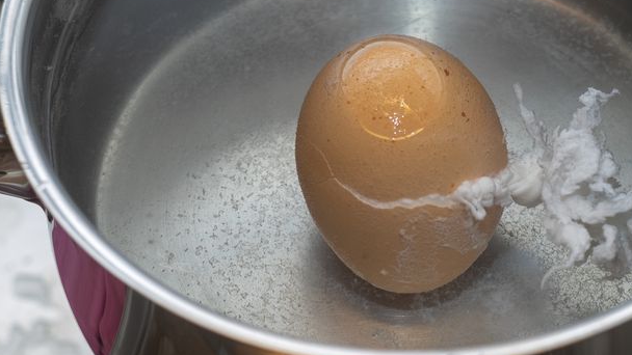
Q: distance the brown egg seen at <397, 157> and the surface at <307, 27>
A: 8.0 centimetres
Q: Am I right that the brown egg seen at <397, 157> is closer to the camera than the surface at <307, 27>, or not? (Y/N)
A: Y
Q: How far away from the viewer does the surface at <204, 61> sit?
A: 45.3 centimetres
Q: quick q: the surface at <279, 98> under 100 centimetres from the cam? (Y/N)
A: Y
